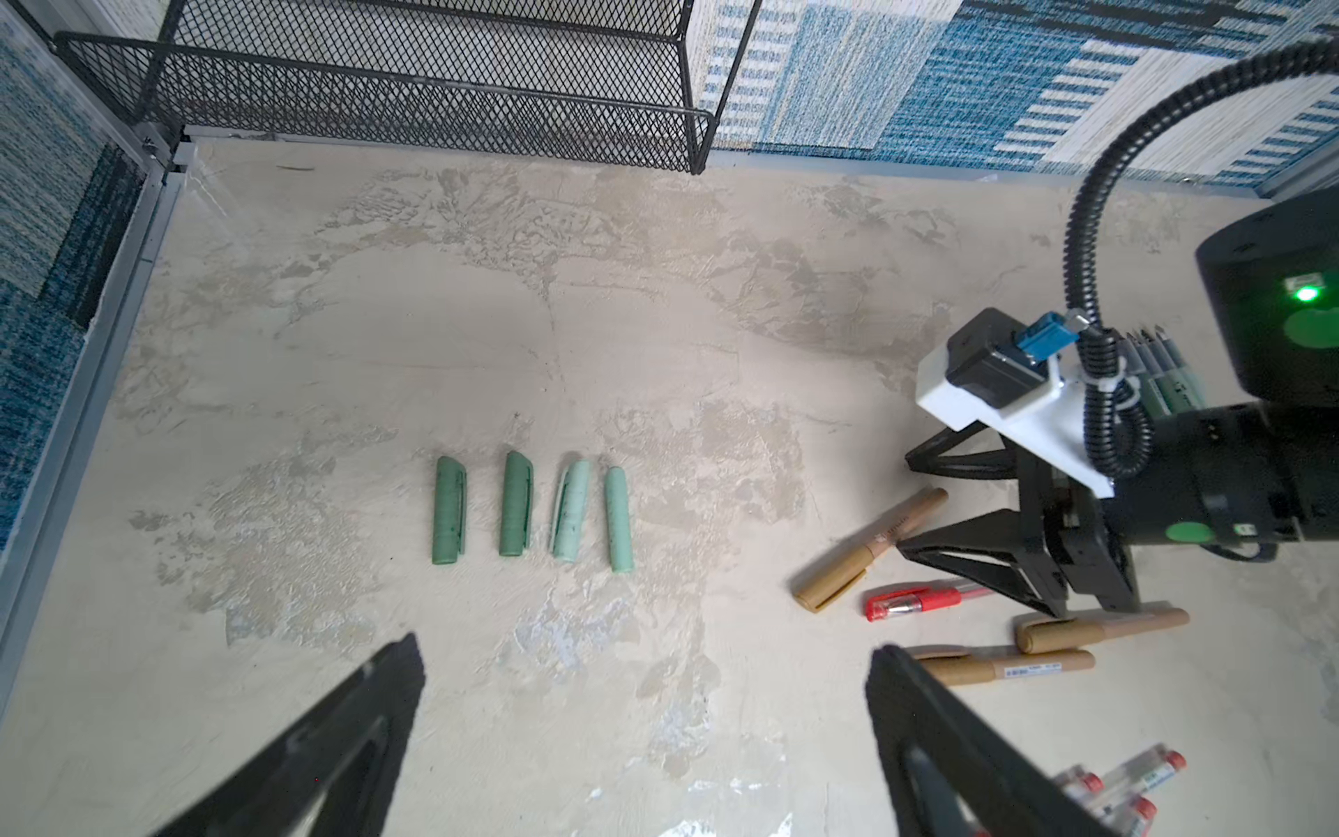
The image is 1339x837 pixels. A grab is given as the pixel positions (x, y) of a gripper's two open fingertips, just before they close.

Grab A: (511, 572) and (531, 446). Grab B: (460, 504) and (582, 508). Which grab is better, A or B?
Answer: A

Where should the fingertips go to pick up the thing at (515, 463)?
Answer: [[517, 589], [524, 432]]

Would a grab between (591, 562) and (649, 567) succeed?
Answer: Yes

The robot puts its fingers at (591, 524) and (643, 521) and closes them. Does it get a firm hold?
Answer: Yes

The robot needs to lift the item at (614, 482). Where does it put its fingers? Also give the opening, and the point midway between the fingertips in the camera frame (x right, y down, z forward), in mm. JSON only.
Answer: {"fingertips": [[590, 522], [644, 518]], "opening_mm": 34, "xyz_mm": [-16, 67, 291]}

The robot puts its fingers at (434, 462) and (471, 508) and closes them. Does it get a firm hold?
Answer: No

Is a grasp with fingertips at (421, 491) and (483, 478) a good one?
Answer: Yes

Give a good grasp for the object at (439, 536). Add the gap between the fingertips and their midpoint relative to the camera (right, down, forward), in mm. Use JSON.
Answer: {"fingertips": [[417, 513], [486, 509]], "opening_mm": 39, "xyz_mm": [-113, 59, 278]}

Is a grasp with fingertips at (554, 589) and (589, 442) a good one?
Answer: Yes

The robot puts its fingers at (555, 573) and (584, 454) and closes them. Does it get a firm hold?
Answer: Yes

